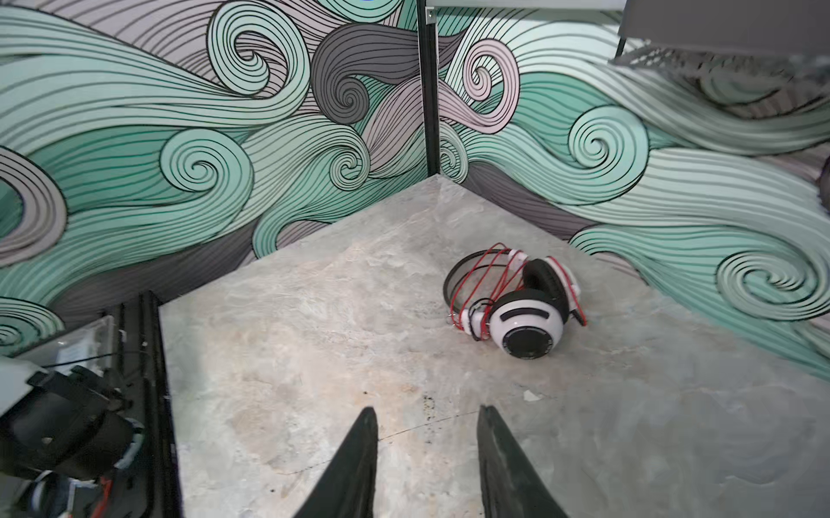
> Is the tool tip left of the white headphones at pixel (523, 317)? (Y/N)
Y.
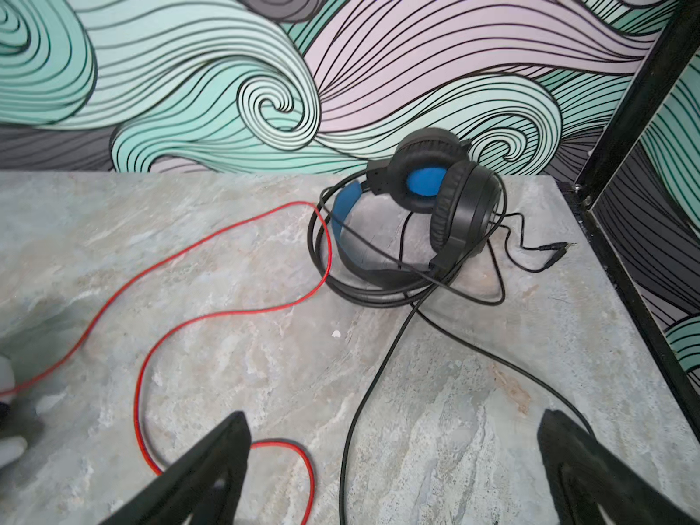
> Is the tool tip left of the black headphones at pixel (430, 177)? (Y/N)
Y.
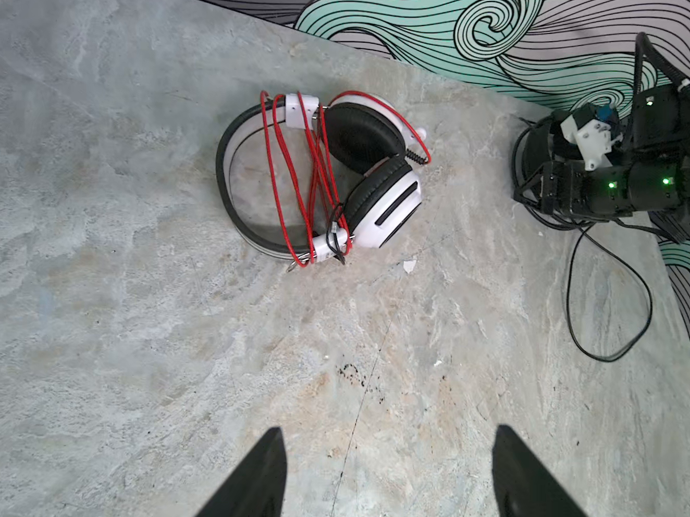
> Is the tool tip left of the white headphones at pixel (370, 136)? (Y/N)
N.
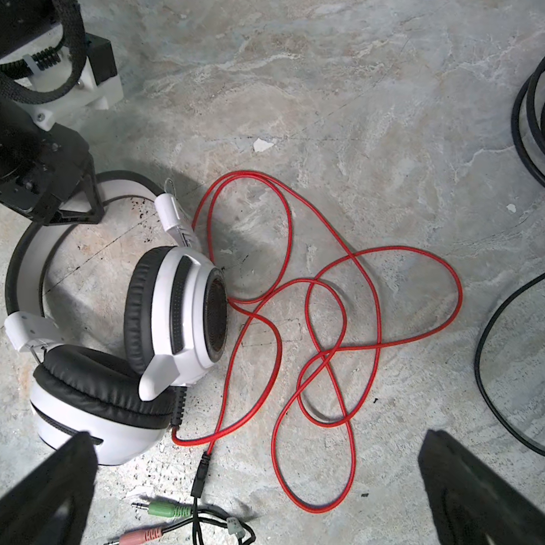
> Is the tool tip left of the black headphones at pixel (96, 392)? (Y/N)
N.
